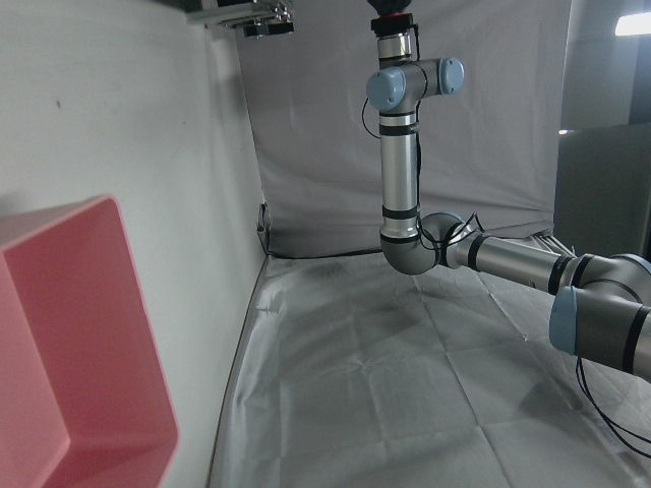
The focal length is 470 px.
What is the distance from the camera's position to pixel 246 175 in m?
1.315

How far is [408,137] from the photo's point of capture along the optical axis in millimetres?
955

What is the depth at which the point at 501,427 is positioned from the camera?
2.733 feet

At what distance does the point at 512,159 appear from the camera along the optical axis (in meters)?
1.450

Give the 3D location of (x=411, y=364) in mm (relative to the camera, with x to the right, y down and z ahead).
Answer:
(180, 257, 1000)

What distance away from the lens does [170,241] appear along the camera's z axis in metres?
0.723

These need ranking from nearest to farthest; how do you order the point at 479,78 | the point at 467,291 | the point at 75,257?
the point at 75,257
the point at 467,291
the point at 479,78

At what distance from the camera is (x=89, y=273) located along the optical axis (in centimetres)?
38.1

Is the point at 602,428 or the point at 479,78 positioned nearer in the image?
the point at 602,428

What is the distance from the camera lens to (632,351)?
2.441 feet

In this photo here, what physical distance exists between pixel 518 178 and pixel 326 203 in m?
0.610

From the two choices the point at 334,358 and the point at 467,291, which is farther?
the point at 467,291

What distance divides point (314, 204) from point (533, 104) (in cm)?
72.5

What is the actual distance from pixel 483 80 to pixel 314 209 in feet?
2.095

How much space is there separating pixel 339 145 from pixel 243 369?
0.766 metres

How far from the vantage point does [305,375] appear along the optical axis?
0.995m

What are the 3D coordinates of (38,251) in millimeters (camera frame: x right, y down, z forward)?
(-231, 6, 375)

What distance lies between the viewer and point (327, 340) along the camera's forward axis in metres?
1.098

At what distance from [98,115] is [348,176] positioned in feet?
3.274

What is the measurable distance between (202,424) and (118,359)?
0.432m

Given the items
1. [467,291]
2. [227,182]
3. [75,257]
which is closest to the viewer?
[75,257]

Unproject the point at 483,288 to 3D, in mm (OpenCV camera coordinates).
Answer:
(413, 118, 1239)

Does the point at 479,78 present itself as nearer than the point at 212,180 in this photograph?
No
